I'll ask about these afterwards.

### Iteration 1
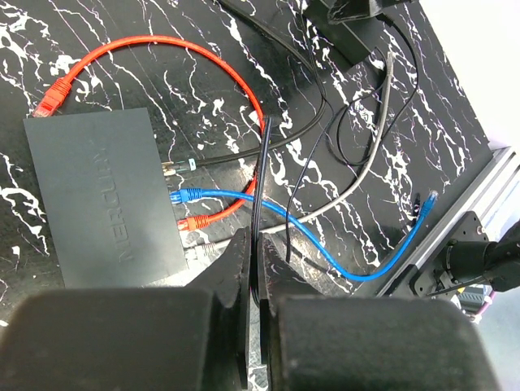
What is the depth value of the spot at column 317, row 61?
0.432 meters
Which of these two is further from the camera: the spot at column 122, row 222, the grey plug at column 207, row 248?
The grey plug at column 207, row 248
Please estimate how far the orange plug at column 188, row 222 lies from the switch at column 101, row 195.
0.081 meters

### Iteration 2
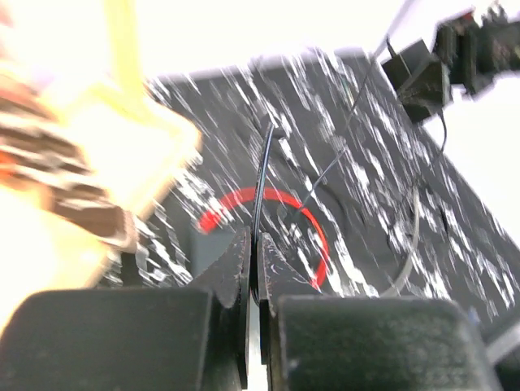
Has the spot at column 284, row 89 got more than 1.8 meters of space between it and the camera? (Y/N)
N
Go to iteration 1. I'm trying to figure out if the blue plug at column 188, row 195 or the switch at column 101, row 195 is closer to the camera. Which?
The switch
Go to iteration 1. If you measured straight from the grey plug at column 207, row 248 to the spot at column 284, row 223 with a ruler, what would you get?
0.097 meters
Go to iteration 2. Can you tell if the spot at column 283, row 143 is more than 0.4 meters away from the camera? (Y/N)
Y
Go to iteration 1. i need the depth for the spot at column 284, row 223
0.374 meters
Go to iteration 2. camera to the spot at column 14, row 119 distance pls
0.207 meters
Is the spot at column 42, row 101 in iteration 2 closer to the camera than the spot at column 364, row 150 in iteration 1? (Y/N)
Y
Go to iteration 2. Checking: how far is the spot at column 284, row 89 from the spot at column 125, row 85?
0.371 meters
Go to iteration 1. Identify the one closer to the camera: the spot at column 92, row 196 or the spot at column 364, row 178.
The spot at column 92, row 196
